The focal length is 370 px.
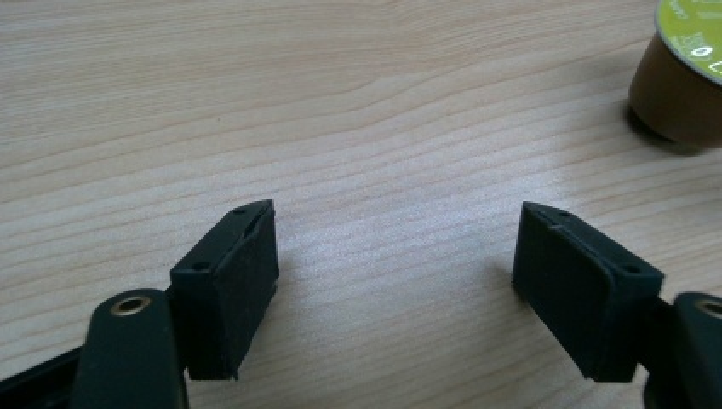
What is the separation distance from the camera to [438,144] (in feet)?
0.428

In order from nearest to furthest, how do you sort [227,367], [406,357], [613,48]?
1. [227,367]
2. [406,357]
3. [613,48]

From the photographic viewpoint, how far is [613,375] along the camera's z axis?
64mm

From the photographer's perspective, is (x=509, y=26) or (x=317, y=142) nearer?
(x=317, y=142)

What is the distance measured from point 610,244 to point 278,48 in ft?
0.460

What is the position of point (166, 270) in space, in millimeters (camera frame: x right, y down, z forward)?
(-57, 19, 108)

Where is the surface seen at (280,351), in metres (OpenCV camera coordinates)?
(-0.021, 0.039, 0.097)

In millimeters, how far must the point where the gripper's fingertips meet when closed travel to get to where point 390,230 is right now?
1

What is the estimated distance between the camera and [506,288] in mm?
106

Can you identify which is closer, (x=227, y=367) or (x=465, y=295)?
(x=227, y=367)

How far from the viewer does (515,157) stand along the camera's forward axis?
12.8cm

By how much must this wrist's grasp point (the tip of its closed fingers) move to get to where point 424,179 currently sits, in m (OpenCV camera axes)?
(0.012, -0.016, 0.010)

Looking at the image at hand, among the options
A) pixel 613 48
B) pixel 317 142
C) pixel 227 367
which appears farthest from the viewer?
pixel 613 48

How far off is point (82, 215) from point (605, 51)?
20.7 cm

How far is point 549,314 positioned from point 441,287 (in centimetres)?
3.3

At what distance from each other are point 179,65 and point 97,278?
0.295 feet

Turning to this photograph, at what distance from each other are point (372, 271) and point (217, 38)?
124mm

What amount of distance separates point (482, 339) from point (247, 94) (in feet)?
0.386

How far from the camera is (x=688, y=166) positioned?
0.126m

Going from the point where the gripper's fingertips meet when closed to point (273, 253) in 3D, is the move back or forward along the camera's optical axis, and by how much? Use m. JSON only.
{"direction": "back", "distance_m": 0.020}

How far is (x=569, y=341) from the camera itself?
0.071 metres

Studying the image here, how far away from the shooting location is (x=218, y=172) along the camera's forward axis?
124 mm

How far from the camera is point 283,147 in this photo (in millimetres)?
130

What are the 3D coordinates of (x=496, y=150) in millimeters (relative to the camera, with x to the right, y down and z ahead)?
(47, -19, 129)

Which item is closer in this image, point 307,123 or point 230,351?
point 230,351

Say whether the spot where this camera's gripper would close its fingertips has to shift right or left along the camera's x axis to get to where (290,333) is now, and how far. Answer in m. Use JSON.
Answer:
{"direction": "left", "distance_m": 0.029}

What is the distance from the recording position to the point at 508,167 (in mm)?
126
